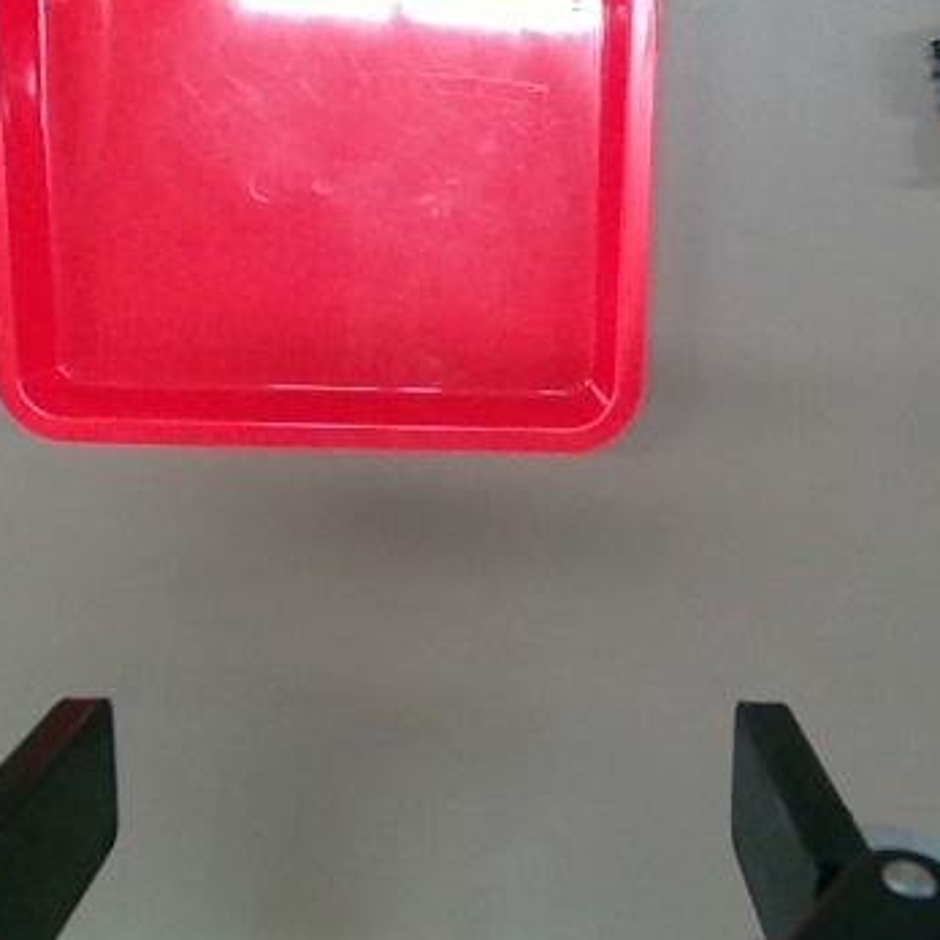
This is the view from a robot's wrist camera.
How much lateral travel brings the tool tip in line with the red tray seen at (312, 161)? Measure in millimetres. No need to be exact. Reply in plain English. Estimate: 83 mm left.
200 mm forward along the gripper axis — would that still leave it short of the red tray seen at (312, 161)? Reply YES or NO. YES.
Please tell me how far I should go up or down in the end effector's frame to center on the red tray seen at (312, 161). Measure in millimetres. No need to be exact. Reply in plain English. Jog 115 mm up.
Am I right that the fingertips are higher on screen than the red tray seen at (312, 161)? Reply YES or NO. NO.
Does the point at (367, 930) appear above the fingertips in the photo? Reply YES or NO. NO.
